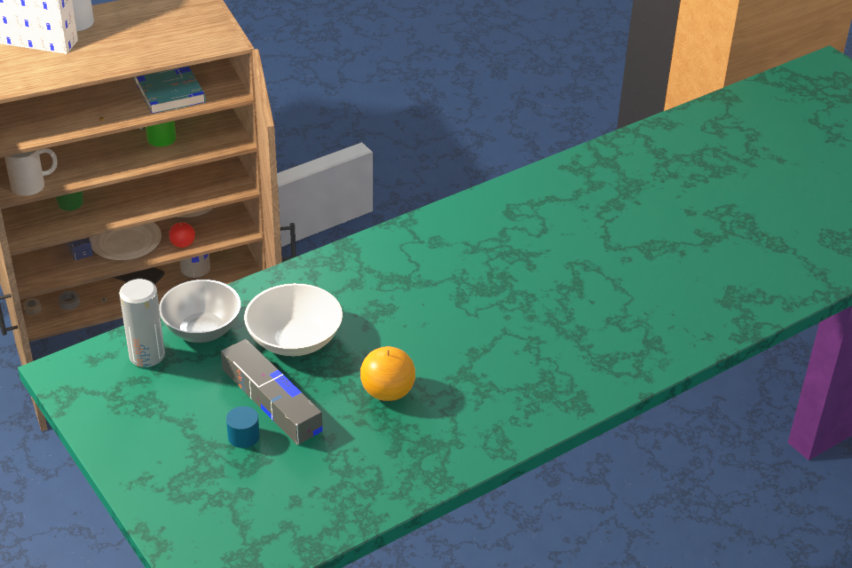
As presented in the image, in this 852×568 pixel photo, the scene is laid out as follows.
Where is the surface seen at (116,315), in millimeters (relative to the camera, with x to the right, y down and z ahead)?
(-752, 77, 3529)

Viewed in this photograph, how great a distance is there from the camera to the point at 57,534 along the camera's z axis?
9.910 ft

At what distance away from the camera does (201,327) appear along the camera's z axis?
2228mm

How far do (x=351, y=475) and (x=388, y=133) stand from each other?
7.425ft

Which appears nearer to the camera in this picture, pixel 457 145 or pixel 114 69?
pixel 114 69

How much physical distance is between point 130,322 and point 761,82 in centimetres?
135.9

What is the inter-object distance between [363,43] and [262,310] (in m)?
2.44

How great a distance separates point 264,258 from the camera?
3604 millimetres

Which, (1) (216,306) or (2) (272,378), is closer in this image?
(2) (272,378)

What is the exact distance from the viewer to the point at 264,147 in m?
3.15

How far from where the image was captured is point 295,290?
2245 mm

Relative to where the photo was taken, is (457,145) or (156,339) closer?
(156,339)

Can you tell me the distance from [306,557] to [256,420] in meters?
0.23

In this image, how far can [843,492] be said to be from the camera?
3.16 m

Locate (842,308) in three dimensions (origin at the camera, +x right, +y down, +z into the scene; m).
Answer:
(0.670, 0.039, 2.334)

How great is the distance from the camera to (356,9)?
184.88 inches

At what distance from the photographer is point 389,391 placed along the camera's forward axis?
207.9 cm

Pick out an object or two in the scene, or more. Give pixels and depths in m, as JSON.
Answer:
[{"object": "box", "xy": [272, 391], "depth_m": 2.074}, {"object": "can", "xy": [142, 322], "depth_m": 2.101}]
